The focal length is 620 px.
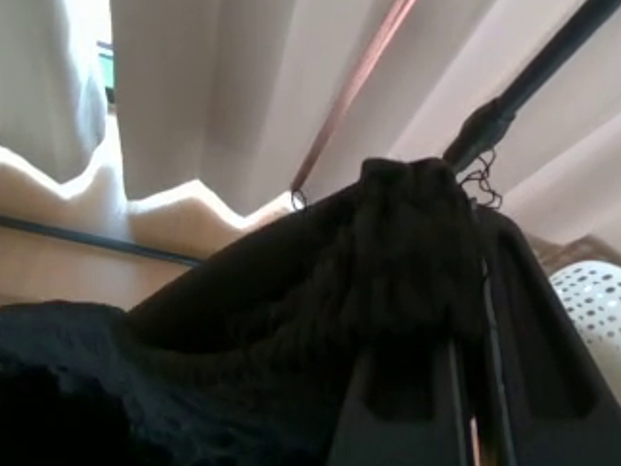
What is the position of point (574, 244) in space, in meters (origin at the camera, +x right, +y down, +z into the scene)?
(0.511, 0.022, 1.136)

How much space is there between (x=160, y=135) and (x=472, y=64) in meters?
0.55

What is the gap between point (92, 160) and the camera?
127.1 cm

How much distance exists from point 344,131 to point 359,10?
11.03 inches

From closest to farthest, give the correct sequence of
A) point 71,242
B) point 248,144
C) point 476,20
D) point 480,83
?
point 476,20
point 480,83
point 248,144
point 71,242

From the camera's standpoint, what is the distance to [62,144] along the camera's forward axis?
3.697ft

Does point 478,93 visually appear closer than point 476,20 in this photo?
No

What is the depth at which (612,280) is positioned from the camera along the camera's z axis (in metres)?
1.15

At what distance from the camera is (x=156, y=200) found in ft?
4.30

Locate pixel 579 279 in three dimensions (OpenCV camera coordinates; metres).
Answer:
(0.542, 0.092, 1.176)

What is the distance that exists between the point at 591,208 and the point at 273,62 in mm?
586

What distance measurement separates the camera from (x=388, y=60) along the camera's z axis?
0.82 meters

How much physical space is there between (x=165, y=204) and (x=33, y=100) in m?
0.35

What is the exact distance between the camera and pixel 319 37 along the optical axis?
31.00 inches

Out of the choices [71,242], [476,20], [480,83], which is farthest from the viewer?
[71,242]

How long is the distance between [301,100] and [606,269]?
667 millimetres

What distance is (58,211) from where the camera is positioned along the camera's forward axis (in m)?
1.26

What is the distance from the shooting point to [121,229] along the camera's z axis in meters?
1.27

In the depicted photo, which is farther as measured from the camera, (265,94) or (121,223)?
(121,223)

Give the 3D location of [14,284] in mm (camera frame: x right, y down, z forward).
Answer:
(-517, 94, 1195)

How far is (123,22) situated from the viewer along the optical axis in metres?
0.79

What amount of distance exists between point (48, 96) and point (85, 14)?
17.2cm

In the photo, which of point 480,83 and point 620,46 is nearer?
point 620,46
